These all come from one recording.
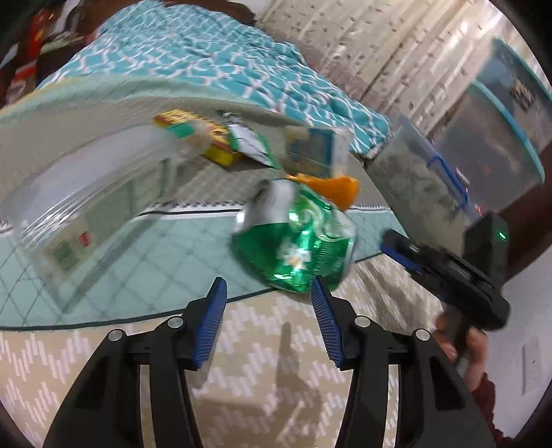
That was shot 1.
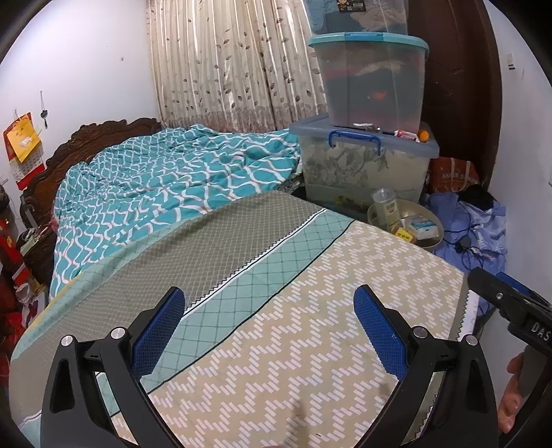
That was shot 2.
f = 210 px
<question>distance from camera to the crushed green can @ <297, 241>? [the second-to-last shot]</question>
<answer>159 mm.</answer>
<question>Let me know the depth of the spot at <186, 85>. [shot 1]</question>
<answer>285 mm.</answer>
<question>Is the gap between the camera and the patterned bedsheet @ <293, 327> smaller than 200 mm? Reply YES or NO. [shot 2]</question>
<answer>NO.</answer>
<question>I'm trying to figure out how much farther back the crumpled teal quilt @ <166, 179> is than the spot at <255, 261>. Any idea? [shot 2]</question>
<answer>501 mm.</answer>
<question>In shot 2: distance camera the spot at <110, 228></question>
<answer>652 mm.</answer>
